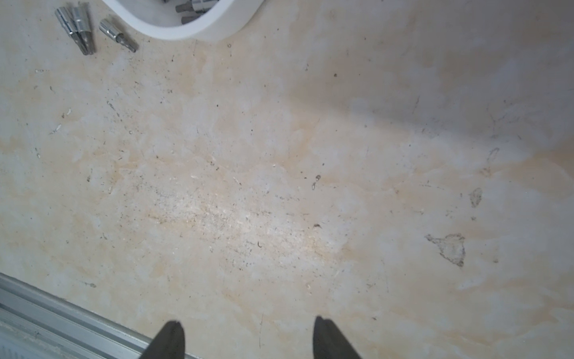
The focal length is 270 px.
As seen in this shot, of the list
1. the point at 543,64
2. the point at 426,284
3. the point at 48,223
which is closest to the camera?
the point at 543,64

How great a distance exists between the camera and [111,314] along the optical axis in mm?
283

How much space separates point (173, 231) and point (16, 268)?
0.244 metres

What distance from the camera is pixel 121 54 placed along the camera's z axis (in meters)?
0.211

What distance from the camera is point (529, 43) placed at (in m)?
0.175

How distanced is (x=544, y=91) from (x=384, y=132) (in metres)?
0.087

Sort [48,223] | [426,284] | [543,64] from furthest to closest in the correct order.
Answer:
[48,223]
[426,284]
[543,64]

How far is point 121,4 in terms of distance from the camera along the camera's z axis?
5.49 inches

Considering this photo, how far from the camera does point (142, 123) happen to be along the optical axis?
22.3cm

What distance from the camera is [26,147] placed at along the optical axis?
0.822 feet

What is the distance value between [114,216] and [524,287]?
13.33 inches

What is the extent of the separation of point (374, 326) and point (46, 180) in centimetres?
34.7

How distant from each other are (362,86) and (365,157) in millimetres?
46

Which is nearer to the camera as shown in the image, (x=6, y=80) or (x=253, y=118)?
(x=253, y=118)

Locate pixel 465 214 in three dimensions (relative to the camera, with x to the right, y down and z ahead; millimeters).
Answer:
(119, 21, 203)

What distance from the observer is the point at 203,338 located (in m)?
0.268

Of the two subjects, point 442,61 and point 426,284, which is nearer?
point 442,61

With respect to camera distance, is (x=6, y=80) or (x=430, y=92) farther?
(x=6, y=80)

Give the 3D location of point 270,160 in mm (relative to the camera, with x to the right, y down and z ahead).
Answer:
(-14, -14, 214)

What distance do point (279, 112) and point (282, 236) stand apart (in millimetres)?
95

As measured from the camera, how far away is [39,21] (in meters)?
0.216

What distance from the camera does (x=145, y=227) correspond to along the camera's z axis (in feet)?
0.817

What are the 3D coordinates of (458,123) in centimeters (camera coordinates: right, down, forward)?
(10.8, -3.4, 19.0)
